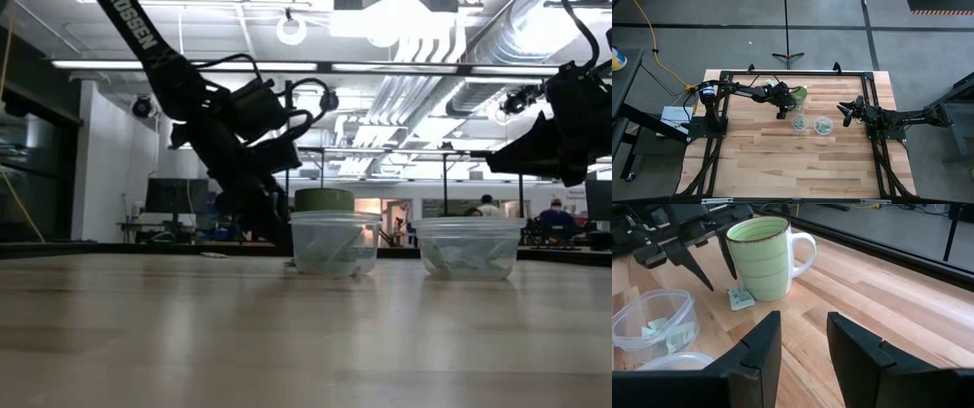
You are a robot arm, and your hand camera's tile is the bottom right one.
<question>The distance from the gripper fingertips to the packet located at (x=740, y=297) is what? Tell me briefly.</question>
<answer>About 0.257 m from the packet located at (x=740, y=297).</answer>
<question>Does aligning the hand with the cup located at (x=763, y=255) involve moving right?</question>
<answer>No</answer>
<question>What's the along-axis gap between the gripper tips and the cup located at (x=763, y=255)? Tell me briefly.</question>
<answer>About 0.182 m.</answer>
